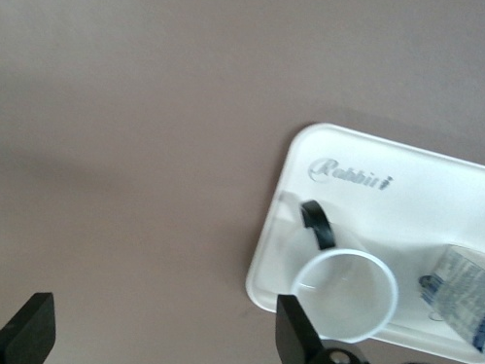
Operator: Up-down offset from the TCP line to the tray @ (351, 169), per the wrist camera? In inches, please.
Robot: 1.8 up
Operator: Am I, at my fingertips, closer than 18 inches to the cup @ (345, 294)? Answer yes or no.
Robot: Yes.
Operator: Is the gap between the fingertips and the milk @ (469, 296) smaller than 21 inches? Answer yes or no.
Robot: Yes.
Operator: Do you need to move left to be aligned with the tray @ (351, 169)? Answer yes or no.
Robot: No.
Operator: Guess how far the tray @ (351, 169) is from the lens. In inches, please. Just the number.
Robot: 15.7
